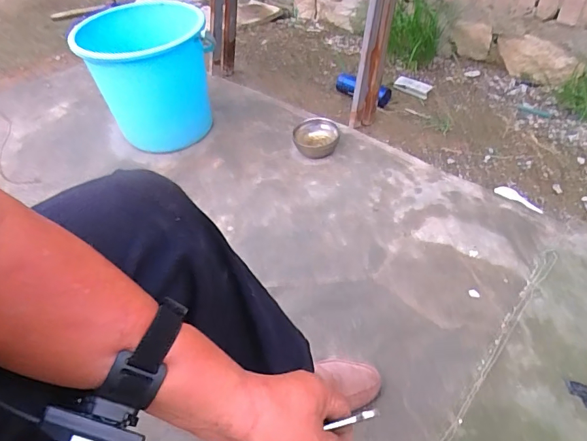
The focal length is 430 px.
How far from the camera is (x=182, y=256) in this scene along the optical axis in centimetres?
38.1

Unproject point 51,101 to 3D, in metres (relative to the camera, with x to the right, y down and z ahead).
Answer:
(-0.870, -0.426, 1.541)

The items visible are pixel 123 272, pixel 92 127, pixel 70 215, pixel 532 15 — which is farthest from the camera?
pixel 92 127

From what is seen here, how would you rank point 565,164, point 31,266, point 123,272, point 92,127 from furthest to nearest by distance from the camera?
point 92,127 → point 565,164 → point 123,272 → point 31,266

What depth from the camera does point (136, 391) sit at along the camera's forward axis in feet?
0.955

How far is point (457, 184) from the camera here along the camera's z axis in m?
1.024

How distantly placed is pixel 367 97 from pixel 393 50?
300mm

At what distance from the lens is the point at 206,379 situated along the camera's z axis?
311mm

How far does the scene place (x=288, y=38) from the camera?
5.522ft

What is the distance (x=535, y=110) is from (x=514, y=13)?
10.76 inches

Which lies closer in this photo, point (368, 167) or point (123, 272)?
point (123, 272)

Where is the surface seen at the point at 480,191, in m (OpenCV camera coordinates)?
(0.437, -0.068, 1.001)

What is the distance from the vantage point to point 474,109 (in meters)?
1.203

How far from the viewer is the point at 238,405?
31.4 cm

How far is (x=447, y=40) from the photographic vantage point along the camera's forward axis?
4.298ft

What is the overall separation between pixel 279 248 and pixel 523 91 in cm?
86.1

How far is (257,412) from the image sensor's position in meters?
0.318

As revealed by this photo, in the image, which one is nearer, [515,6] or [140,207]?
[140,207]

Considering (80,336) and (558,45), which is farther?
(558,45)

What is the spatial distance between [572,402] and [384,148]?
694mm

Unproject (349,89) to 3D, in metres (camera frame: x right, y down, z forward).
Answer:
(0.165, -0.387, 1.267)

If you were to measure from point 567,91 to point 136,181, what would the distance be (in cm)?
122.2

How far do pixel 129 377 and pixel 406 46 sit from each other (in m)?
1.333
